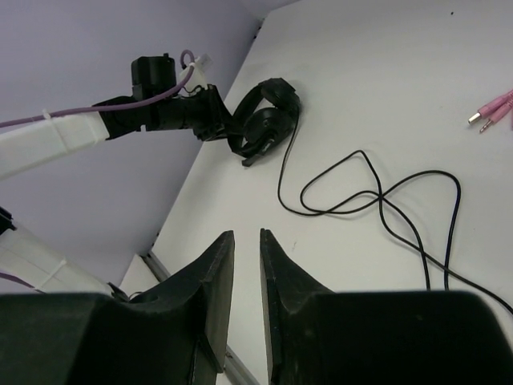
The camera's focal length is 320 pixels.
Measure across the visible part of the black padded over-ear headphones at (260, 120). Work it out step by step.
Real span ≈ 15.8 cm
Endpoints: (230, 145), (295, 92)
Span in pixels = sqrt((295 - 230)^2 + (145 - 92)^2) = 84 px
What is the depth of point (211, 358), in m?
0.076
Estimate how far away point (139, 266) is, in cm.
80.8
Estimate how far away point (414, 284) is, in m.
0.331
